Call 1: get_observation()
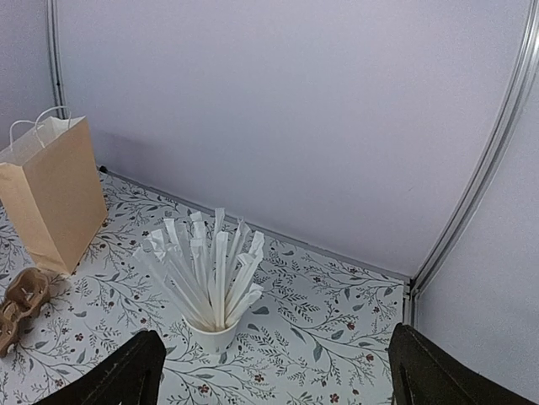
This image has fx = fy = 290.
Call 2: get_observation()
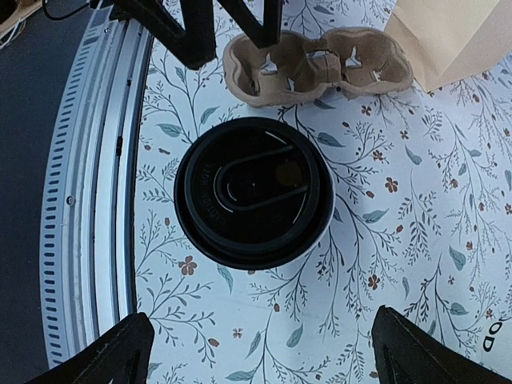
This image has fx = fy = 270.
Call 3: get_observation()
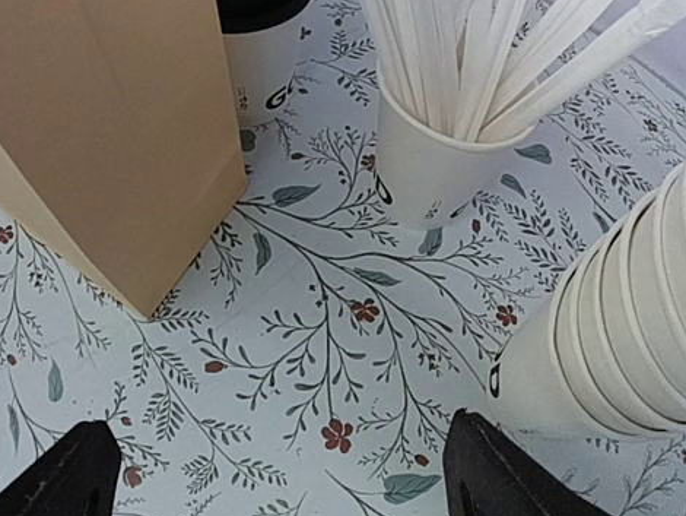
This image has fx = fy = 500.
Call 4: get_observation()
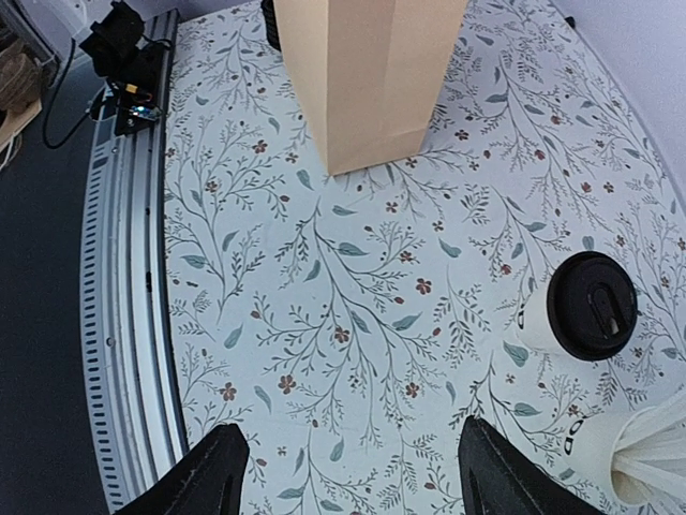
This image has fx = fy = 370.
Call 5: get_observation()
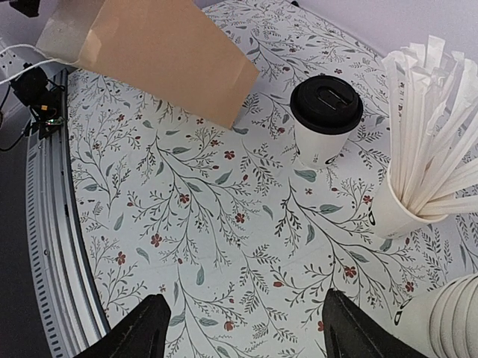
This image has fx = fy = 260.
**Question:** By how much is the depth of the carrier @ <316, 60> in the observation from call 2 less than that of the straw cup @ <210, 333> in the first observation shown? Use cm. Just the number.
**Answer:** 9.0

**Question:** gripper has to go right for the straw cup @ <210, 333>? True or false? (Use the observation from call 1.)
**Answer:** False.

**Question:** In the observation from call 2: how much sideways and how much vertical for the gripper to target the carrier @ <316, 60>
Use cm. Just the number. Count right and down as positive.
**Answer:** [6.2, -10.0]

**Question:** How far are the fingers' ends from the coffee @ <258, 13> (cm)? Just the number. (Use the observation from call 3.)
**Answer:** 22.5

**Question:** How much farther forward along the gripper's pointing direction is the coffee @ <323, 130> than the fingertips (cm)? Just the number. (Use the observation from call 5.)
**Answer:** 20.0

